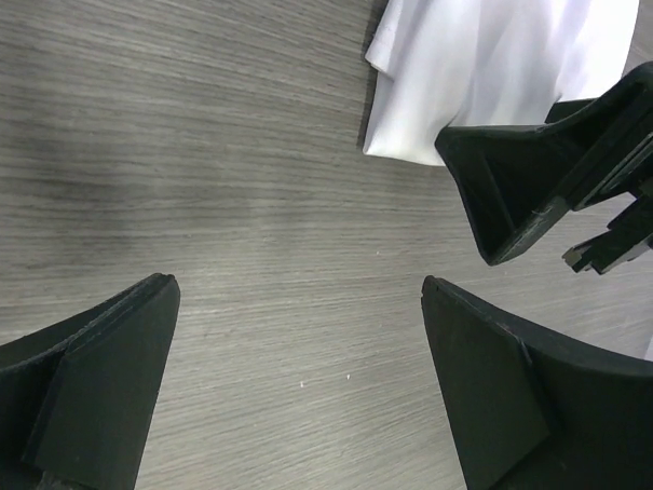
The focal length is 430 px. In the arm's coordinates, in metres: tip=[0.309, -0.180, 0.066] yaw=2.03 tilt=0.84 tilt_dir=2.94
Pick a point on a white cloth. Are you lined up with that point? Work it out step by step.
White cloth: at (474, 48)
Spot straight below the gripper: (234, 249)
Error right in the picture ≈ 0.125 m
Error up in the picture ≈ 0.093 m
Picture right, in the arm's axes = (cos(yaw), sin(yaw)) = (cos(2.03), sin(2.03)) = (-0.443, 0.896)
Picture up, in the arm's axes = (-sin(yaw), cos(yaw)) = (-0.896, -0.443)
Move = error right × picture right + error up × picture up = 0.125 × (-0.443, 0.896) + 0.093 × (-0.896, -0.443) = (-0.139, 0.071) m
Goal = tip + move = (0.309, -0.180) + (-0.139, 0.071) = (0.170, -0.109) m
Length of the move = √((-0.139)² + 0.071²) = 0.156 m
Lined up (within 0.02 m)? 0.156 ≥ 0.02, so no
